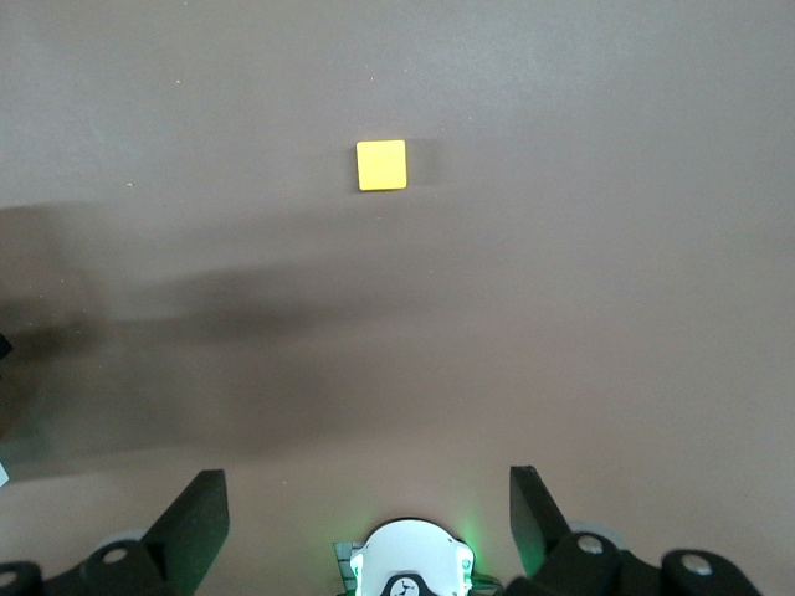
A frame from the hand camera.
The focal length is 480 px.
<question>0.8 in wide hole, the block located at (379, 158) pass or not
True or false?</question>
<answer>False.</answer>
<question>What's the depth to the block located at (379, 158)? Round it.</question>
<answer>49 cm.</answer>
